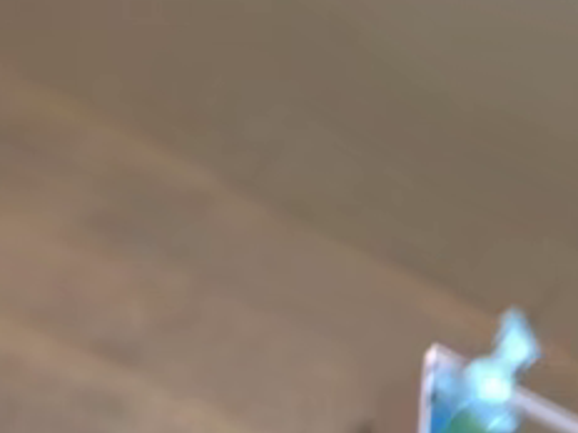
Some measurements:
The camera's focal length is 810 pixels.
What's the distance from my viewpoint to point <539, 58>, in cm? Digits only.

86.6

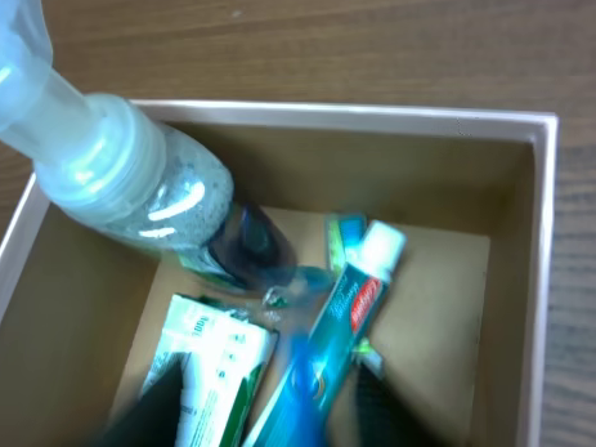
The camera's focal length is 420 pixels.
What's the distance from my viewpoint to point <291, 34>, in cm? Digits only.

29.5

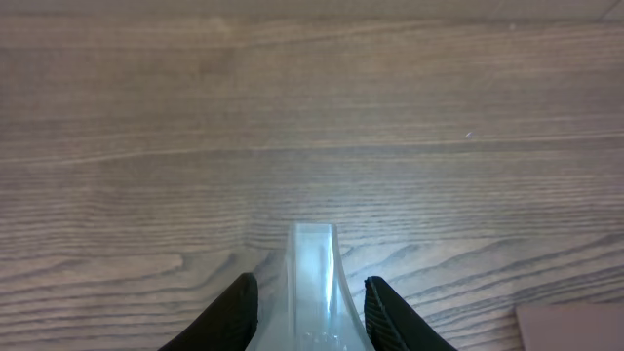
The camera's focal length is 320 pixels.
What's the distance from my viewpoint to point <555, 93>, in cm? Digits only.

33.1

